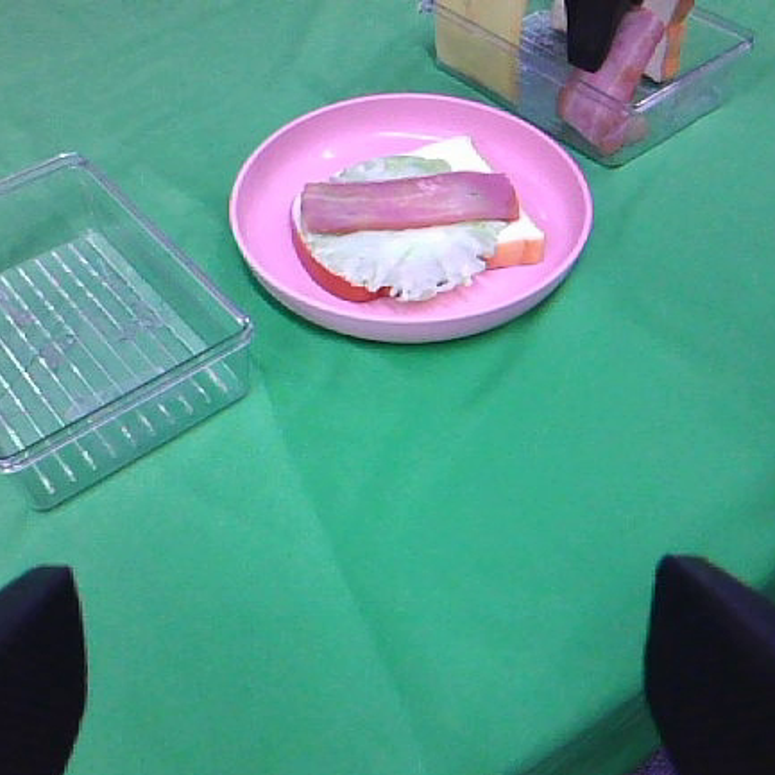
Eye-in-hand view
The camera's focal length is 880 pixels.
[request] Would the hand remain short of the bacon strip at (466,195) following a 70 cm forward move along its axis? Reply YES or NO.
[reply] NO
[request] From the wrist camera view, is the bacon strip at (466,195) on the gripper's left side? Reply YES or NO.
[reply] NO
